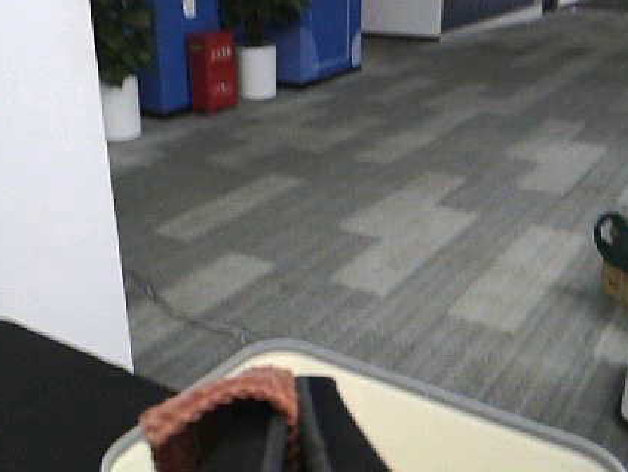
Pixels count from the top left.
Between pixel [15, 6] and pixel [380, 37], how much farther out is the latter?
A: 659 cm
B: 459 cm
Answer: A
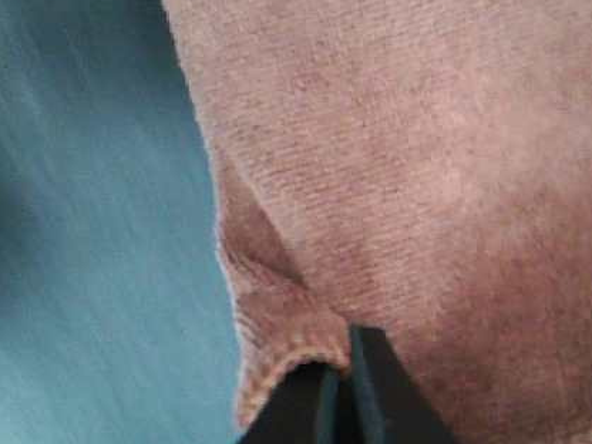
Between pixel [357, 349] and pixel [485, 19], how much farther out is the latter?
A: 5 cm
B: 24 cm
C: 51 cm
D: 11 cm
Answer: A
